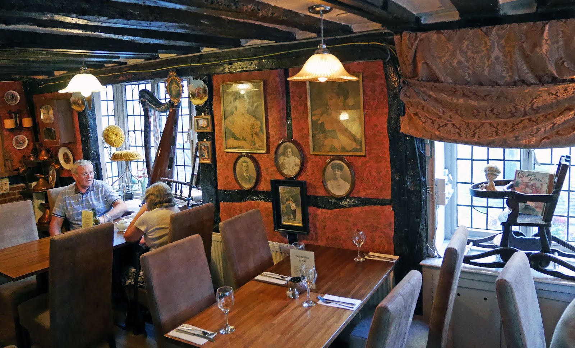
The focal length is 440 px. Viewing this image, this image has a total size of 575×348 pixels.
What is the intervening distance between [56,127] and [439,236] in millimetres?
4826

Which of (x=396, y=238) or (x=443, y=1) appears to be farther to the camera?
(x=396, y=238)

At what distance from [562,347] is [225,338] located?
1.66m

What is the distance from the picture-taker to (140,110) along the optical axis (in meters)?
5.59

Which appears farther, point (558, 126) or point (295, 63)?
point (295, 63)

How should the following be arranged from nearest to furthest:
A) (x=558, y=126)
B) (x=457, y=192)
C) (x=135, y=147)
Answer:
(x=558, y=126), (x=457, y=192), (x=135, y=147)

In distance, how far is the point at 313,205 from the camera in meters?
3.60

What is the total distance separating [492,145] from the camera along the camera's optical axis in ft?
8.82

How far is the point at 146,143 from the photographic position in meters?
4.96

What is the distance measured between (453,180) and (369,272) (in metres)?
1.15

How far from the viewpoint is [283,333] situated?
218 centimetres

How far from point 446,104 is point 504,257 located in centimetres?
111

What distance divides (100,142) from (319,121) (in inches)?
145

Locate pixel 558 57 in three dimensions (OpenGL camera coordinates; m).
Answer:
(1.51, 0.65, -2.45)

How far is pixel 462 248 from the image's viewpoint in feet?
8.32

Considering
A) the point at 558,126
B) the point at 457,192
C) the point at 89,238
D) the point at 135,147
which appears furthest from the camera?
the point at 135,147

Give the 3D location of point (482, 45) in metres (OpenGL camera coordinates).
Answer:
(1.17, 0.77, -2.63)

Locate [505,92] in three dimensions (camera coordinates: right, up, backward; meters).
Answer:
(1.29, 0.48, -2.59)

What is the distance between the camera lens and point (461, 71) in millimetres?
2709

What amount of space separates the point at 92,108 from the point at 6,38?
2786 millimetres

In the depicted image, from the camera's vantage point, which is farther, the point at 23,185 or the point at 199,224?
the point at 23,185

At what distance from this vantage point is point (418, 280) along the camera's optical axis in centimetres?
207

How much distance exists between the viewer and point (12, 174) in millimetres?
5934
